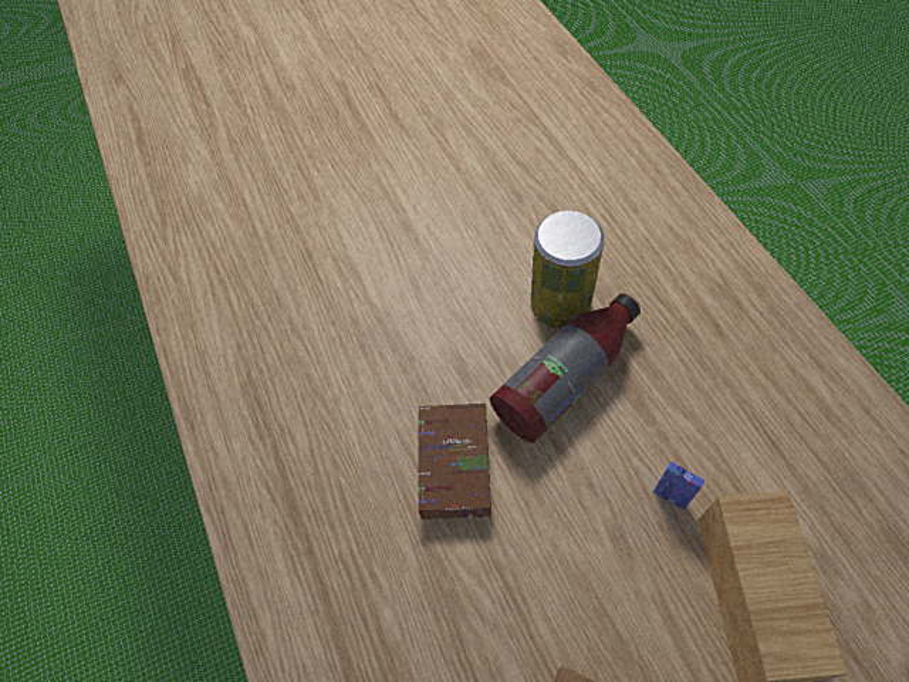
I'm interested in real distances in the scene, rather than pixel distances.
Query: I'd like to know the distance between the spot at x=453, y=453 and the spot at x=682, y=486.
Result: around 21 cm
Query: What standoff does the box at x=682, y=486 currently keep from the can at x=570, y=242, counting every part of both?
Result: around 18 cm
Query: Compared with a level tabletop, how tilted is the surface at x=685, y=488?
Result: around 89°
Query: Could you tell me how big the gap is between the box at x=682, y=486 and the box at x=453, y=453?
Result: around 15 cm
